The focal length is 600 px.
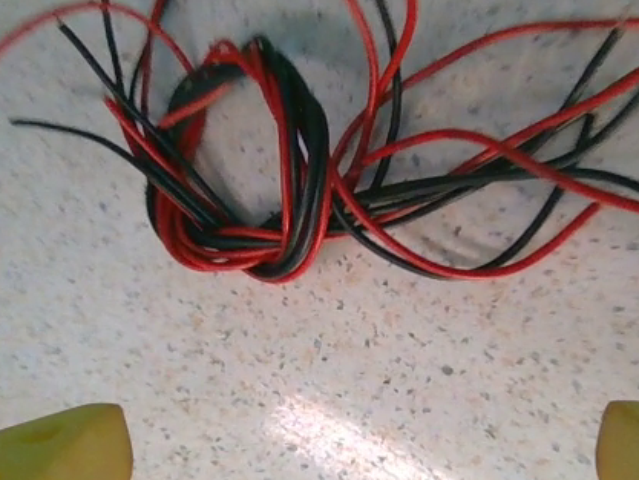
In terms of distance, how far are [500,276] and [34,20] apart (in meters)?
0.271

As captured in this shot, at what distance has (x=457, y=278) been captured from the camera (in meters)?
0.197

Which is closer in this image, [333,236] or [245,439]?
[333,236]

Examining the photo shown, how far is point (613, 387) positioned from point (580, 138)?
0.078m

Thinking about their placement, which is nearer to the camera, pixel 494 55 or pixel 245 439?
pixel 494 55

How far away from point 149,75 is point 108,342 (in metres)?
0.124

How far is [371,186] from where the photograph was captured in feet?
0.716

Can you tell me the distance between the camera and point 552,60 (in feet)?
0.628

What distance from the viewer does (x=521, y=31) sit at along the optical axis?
0.195 metres

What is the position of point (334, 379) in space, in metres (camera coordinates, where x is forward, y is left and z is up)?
(0.227, -0.006, -0.052)

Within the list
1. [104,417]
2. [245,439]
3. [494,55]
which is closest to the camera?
[104,417]

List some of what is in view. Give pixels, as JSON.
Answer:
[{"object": "cables", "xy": [275, 184]}]

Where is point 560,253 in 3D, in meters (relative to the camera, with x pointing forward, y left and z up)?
(0.190, -0.078, -0.004)

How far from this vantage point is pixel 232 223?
0.242 m

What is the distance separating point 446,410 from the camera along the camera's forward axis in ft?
0.677

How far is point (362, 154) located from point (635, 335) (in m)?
0.107

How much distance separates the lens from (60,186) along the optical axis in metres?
0.301

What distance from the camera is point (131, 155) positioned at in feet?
0.821
